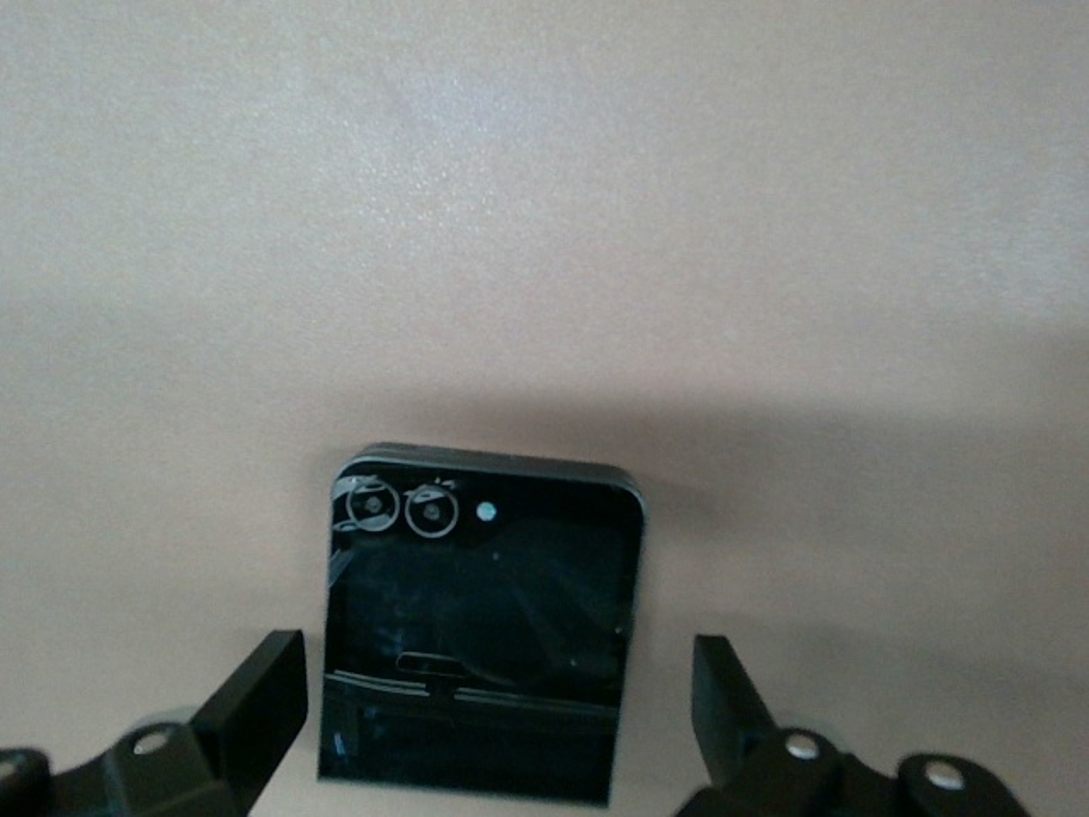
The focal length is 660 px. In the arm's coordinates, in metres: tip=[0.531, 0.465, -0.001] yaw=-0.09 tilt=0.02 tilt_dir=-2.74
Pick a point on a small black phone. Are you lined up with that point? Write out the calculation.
Small black phone: pixel (482, 639)
Where the gripper would land: (505, 650)
Offset right in the picture ≈ -0.004 m
Offset up in the picture ≈ 0.010 m
Picture right, in the arm's axes = (cos(yaw), sin(yaw)) = (cos(-0.09), sin(-0.09)) = (0.996, -0.090)
Picture up, in the arm's axes = (-sin(yaw), cos(yaw)) = (0.090, 0.996)
Move = offset right × picture right + offset up × picture up = -0.004 × (0.996, -0.090) + 0.010 × (0.090, 0.996) = (-0.003, 0.010) m
Target = tip + move = (0.531, 0.465) + (-0.003, 0.010) = (0.528, 0.475) m
Length of the move = √((-0.003)² + 0.010²) = 0.010 m
Lined up (within 0.02 m)? 0.010 < 0.02, so yes
